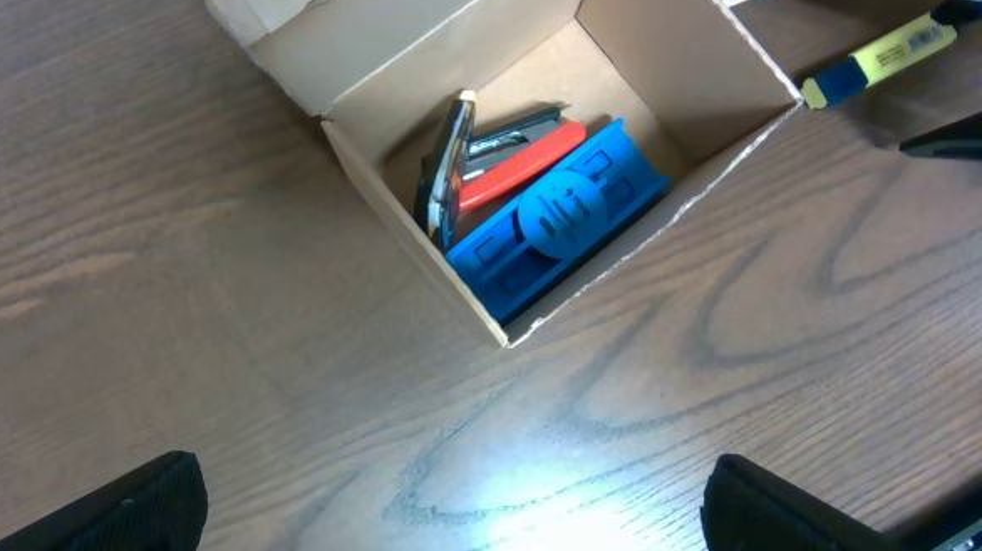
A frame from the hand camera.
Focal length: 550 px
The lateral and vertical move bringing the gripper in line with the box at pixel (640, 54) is 117 mm to the right and 57 mm up.
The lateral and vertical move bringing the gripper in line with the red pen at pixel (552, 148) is 62 mm to the right and 5 mm up.
